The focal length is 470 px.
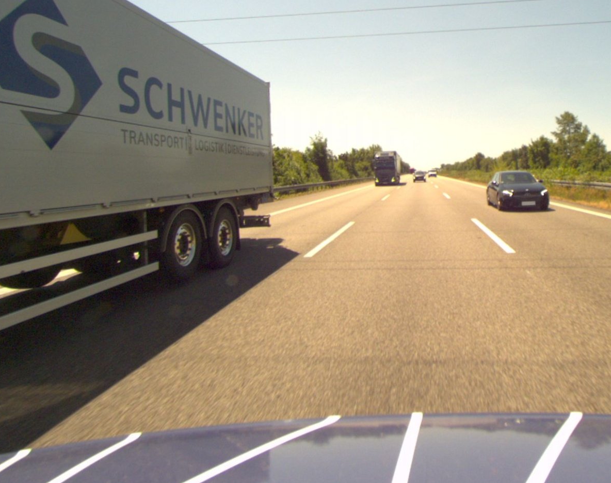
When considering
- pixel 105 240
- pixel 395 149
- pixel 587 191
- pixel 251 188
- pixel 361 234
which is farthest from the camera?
pixel 395 149

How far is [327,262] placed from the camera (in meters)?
9.10

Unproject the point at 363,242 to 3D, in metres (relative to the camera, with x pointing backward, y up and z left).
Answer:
(-11.26, -0.03, -1.42)

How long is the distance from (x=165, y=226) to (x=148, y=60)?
2130 mm

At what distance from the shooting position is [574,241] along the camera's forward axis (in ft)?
30.8

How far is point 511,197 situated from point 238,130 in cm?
1370

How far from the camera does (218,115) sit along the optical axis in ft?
26.5

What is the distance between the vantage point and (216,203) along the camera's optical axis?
807 cm

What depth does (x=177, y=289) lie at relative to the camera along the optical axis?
7.17 metres

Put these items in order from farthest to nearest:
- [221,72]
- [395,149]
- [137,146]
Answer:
[395,149]
[221,72]
[137,146]

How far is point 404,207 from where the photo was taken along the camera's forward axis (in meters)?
20.7

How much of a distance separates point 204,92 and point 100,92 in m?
2.40

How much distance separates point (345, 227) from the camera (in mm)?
14371

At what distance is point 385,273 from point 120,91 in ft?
14.9

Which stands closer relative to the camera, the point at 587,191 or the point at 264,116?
the point at 264,116

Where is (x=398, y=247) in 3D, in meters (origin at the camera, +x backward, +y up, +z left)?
(-10.06, -0.15, -2.05)

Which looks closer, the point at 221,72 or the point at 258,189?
the point at 221,72

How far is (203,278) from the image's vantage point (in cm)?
846

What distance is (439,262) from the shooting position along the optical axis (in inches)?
323

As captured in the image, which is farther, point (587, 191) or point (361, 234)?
point (587, 191)

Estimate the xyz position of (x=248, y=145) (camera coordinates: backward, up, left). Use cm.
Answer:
(-935, 185, 100)

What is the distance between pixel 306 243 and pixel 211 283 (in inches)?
150

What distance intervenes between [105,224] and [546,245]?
7877 millimetres
